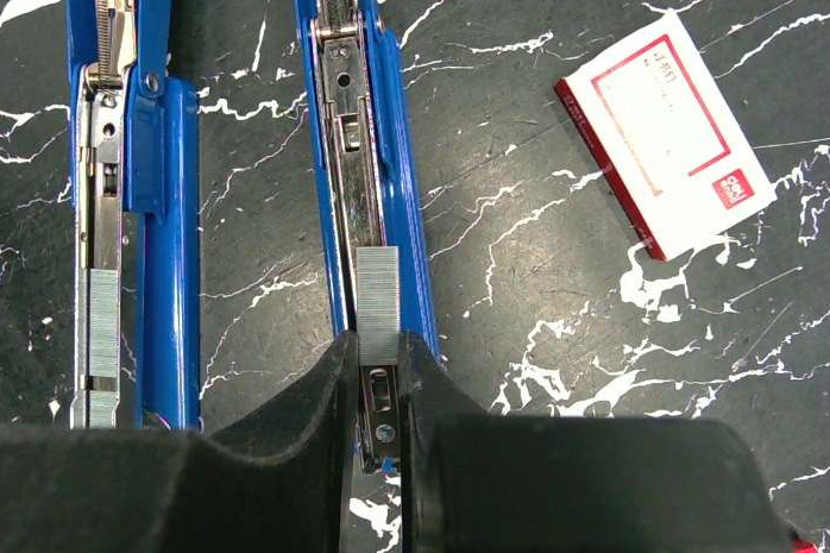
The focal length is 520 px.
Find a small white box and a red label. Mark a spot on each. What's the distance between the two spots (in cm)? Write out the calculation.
Small white box: pixel (641, 98), depth ≈ 16.0 cm
Red label: pixel (733, 187), depth ≈ 16.1 cm
Offset in the image plane ≈ 4.0 cm
Depth offset = 16.1 - 16.0 = 0.1 cm
Distance = √(offset in the image plane² + depth offset²) = √(4.0² + 0.1²) = 4.0 cm
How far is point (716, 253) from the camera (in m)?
0.174
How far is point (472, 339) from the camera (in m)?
0.184
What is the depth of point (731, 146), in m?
0.160
